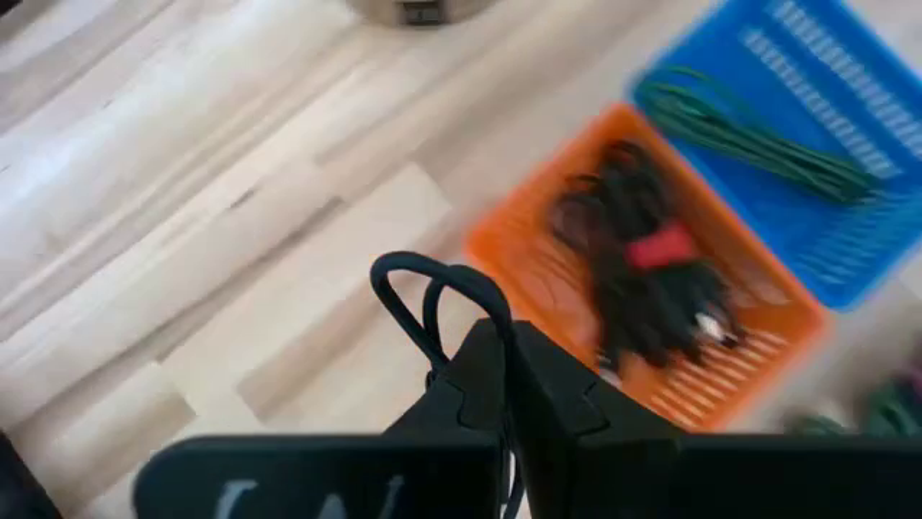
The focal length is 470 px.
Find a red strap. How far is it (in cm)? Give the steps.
Pixel: (667, 247)
Opposite edges: (628, 259), (692, 237)
Apparent size = sqrt((692 - 628)^2 + (259 - 237)^2) = 68 px
Physical size ≈ 3.5 cm
Distance from the camera = focal length * physical size / apparent size = 470 * 3.5 / 68 = 24.2 cm
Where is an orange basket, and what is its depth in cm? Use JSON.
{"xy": [696, 395], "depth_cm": 24.7}
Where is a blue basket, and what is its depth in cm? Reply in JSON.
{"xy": [788, 51], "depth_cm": 26.9}
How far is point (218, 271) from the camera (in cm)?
29.3
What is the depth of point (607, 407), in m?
0.066
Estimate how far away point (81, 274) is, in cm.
29.4
